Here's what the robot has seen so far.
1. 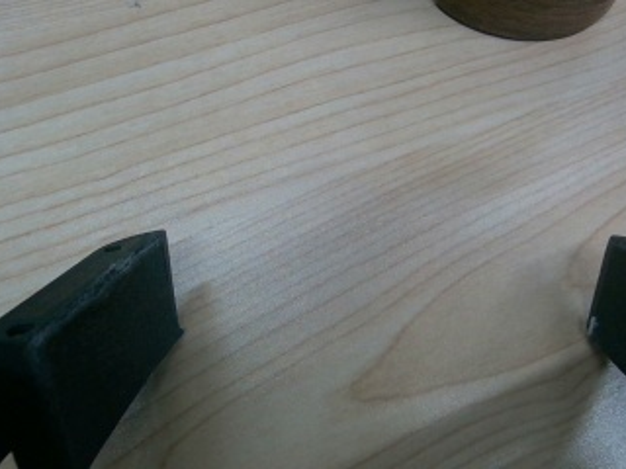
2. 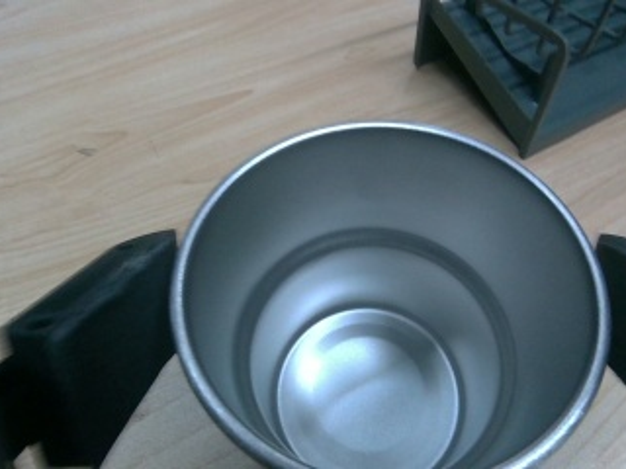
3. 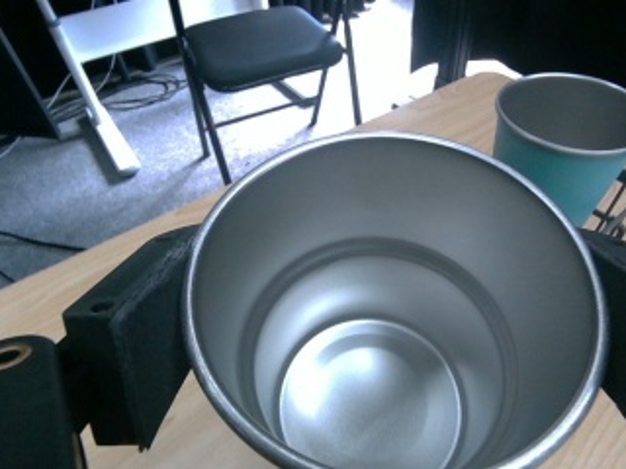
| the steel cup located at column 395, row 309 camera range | 116 mm |
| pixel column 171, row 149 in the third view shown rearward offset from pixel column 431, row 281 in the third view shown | 1455 mm |
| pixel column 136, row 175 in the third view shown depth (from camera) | 1479 mm |
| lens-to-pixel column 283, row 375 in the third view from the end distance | 91 mm |
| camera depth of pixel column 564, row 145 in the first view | 112 mm |
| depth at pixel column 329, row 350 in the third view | 117 mm |
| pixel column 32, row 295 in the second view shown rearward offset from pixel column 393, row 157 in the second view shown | 80 mm |
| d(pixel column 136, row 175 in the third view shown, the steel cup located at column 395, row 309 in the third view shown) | 1513 mm |
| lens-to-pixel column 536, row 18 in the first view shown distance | 122 mm |
